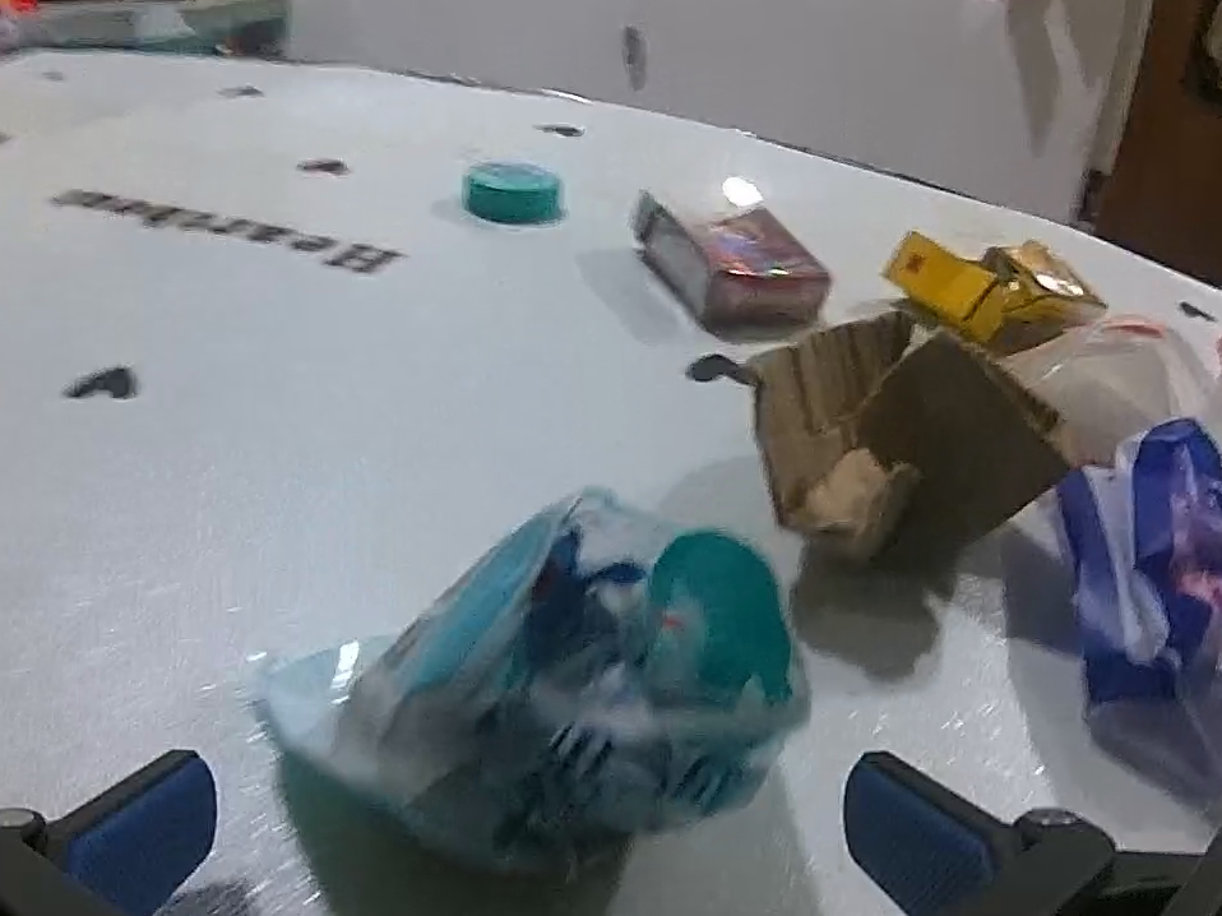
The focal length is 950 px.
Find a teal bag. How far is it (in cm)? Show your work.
Pixel: (559, 693)
Edge pixels: (376, 805), (777, 581)
Size in the image = sqrt((777 - 376)^2 + (805 - 581)^2) = 459 px
Physical size ≈ 7.4 cm
Depth = focal length * physical size / size in the image = 950 * 7.4 / 459 = 15.3 cm
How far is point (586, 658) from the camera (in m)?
0.144
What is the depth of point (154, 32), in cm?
106.8
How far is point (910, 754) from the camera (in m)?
0.201
